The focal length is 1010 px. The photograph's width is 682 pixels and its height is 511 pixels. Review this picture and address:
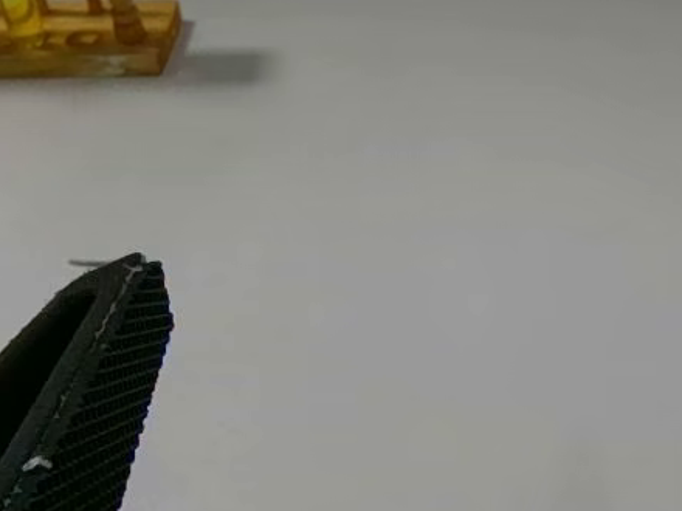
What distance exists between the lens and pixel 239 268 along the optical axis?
0.444 meters

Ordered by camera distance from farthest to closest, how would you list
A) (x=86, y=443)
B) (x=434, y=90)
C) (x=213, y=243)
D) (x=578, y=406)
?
(x=434, y=90)
(x=213, y=243)
(x=578, y=406)
(x=86, y=443)

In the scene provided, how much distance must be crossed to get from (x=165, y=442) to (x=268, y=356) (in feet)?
0.193

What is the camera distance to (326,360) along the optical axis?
1.290 ft

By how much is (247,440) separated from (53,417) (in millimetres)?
268

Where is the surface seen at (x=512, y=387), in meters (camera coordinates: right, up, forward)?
(0.066, -0.051, 0.380)

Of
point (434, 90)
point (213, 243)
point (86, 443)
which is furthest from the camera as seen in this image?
point (434, 90)

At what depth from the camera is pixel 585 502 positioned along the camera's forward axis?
332 mm

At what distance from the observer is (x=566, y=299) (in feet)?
1.390

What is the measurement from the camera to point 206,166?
51.5cm

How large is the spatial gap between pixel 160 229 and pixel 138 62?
6.25 inches

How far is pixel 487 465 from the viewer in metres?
0.346

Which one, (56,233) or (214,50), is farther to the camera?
(214,50)

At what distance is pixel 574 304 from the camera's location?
42.2 centimetres

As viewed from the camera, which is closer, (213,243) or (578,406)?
(578,406)

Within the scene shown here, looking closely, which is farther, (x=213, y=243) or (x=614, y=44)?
(x=614, y=44)

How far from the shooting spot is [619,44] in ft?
2.016

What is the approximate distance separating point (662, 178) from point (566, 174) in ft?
0.160

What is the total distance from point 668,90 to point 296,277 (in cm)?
26.5

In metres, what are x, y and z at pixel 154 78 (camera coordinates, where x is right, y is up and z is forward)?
(-0.103, 0.099, 0.593)

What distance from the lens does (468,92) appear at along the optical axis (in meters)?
0.574

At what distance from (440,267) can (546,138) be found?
5.03 inches

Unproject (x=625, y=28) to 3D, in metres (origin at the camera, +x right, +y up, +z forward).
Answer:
(0.181, 0.144, 0.633)
